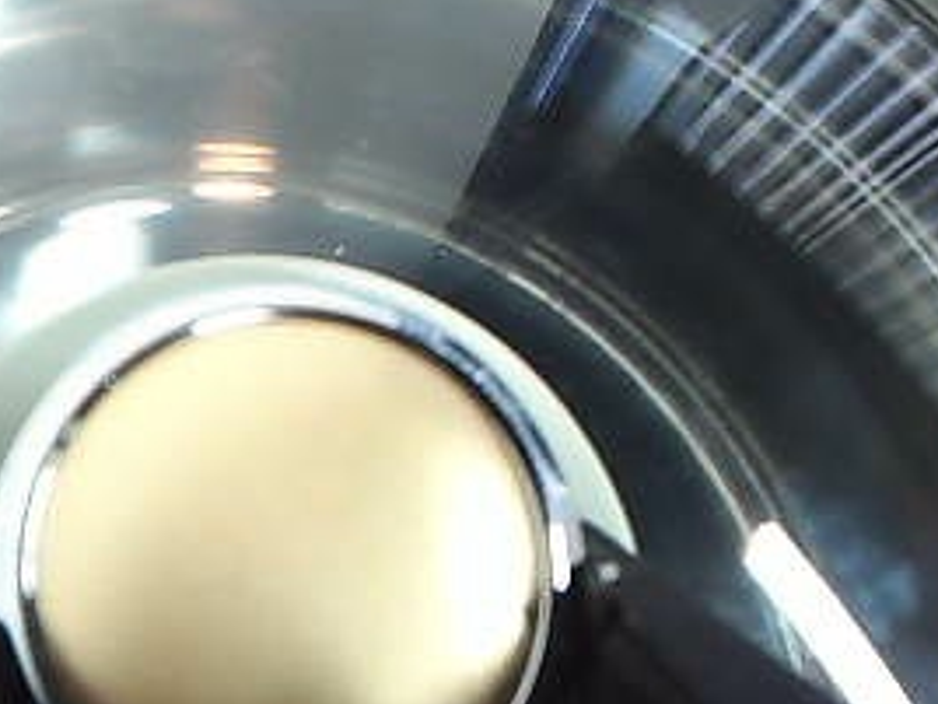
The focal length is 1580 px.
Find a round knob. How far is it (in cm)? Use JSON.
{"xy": [281, 534], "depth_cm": 11.4}
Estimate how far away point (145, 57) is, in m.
0.235
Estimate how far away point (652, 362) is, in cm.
26.6
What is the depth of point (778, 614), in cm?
25.3
